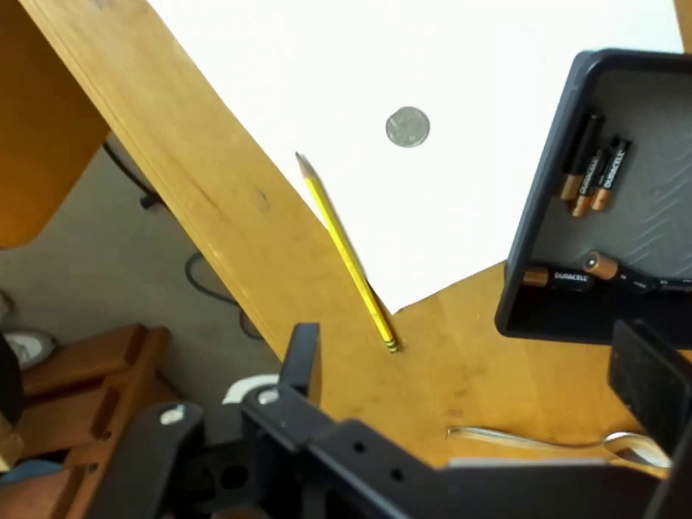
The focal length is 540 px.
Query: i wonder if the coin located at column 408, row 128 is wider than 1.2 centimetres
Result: Yes.
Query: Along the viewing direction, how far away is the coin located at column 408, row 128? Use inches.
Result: Around 11.9 inches.
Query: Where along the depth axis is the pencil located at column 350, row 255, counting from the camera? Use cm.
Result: Around 35.7 centimetres.
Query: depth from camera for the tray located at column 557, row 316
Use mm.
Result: Around 348 millimetres.
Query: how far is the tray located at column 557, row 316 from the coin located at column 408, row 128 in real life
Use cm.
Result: Around 15.4 centimetres.
